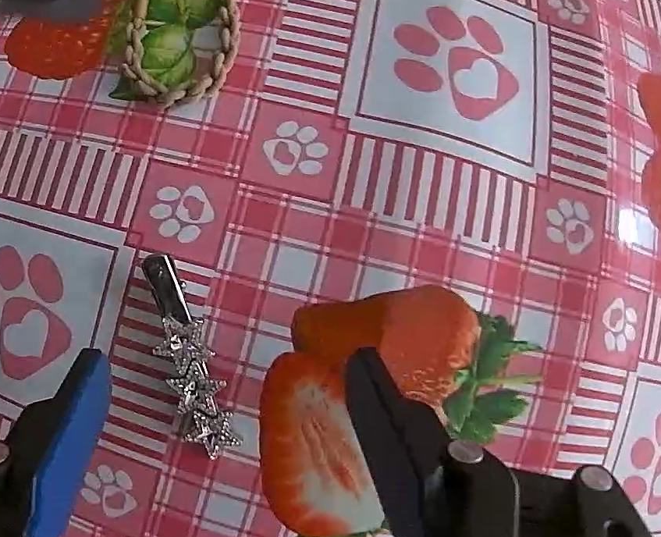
(1) How much distance separates the camera from point [465, 139]?
A: 0.151 meters
B: 0.073 meters
Solution: A
(2) For this image, determine the depth of the silver star hair clip located at [190, 369].
A: 0.018 meters
B: 0.132 meters
C: 0.067 meters
D: 0.034 meters
Solution: B
(3) Where along the depth axis is point [130, 97], counting from the camera?
A: 0.014 meters
B: 0.143 meters
C: 0.065 meters
D: 0.030 meters
Solution: B
(4) what's the real distance the silver star hair clip located at [190, 369] to point [290, 462]
A: 0.084 meters
B: 0.010 meters
C: 0.041 meters
D: 0.021 meters
Solution: C
(5) Tell me how far it is between point [130, 97] and point [292, 50].
A: 0.030 meters
B: 0.057 meters
Solution: B
(6) For this image, determine the depth of point [421, 226].
A: 0.312 meters
B: 0.146 meters
C: 1.415 meters
D: 0.664 meters
Solution: B
